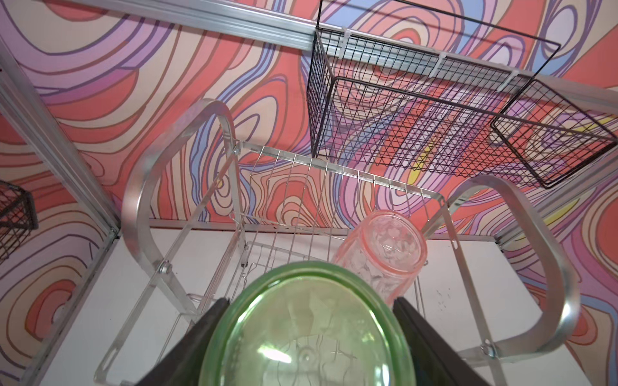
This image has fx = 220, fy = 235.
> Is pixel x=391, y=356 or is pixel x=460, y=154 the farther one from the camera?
pixel x=460, y=154
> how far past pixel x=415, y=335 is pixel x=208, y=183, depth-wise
0.443 meters
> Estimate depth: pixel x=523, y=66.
0.389 meters
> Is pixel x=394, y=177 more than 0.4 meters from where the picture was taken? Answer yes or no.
yes
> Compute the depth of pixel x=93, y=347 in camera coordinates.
0.388 meters
